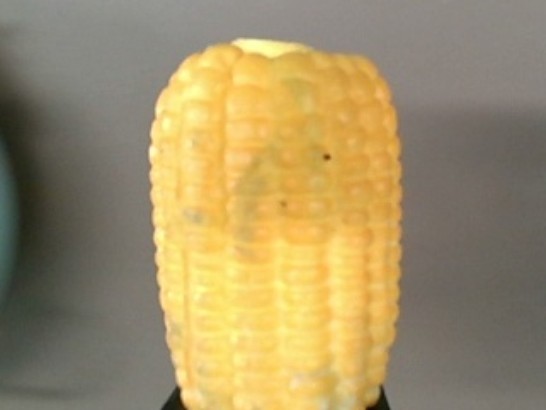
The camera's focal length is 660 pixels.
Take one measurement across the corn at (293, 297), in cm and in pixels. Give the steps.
Actual size ≈ 4.4 cm
Endpoints: (160, 297), (397, 297)
Apparent size = 397 - 160 = 237 px
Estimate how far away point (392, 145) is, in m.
0.12
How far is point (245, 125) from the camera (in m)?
0.11
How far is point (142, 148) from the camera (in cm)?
38.7
